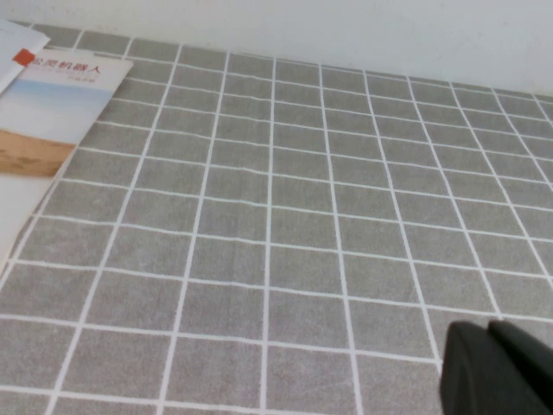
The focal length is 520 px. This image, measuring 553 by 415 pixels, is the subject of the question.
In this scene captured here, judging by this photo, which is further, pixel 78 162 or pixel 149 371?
pixel 78 162

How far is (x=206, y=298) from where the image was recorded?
0.303 metres

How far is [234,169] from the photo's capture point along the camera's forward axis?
15.78 inches

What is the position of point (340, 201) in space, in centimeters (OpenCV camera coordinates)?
(5.0, -1.3, 39.3)

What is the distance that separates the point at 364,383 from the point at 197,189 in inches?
6.97

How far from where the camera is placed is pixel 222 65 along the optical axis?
524 millimetres

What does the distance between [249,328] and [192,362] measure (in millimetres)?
38

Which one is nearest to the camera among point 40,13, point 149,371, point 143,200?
point 149,371

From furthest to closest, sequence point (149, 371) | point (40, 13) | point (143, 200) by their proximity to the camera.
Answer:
point (40, 13)
point (143, 200)
point (149, 371)

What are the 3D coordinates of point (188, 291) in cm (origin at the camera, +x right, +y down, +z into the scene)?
(-5.0, 4.2, 30.5)

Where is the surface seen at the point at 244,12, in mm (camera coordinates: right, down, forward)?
(-30, -206, 528)

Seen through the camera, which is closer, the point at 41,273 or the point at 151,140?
the point at 41,273

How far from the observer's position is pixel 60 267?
0.992ft

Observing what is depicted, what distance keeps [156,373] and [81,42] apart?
0.369m

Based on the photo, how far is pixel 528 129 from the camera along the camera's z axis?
1.748 ft

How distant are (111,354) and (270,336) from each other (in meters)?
0.084

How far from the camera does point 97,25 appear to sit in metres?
0.532

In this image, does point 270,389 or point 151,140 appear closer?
point 270,389

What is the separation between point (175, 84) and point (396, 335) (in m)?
0.304

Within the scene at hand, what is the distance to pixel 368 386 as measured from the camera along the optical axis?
28.0cm

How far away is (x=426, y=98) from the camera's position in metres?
0.547

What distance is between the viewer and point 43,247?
1.020ft

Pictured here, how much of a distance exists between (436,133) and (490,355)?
1.401ft
